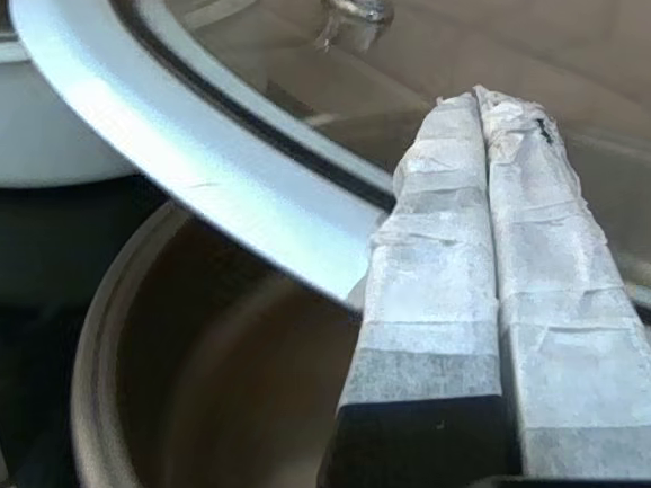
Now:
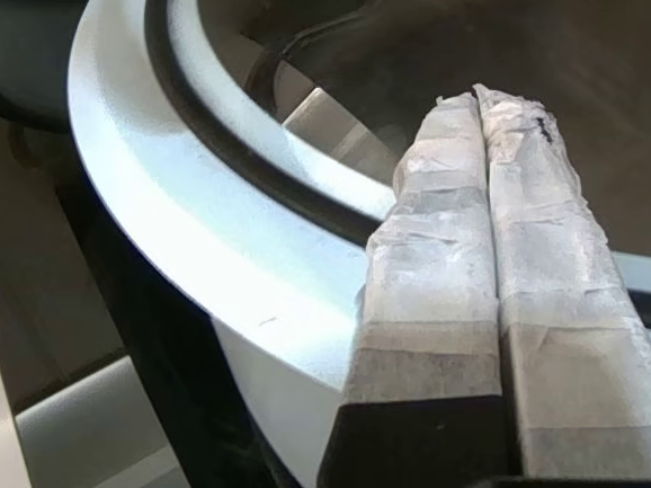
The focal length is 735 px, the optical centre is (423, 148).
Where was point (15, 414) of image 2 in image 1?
out of view
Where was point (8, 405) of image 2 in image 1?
out of view
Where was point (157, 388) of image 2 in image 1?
out of view
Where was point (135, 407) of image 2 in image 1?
out of view
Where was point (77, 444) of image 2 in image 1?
out of view
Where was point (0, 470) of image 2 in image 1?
out of view
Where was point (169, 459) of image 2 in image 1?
out of view
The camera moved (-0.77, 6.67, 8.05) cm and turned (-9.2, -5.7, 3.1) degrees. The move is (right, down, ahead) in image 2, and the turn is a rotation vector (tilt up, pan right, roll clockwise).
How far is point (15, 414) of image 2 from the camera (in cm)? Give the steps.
Match in image 1: out of view, so can't triangulate
Depth ≈ 23.9 cm
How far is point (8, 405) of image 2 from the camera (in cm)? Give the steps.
Match in image 1: out of view, so can't triangulate
Depth ≈ 24.2 cm
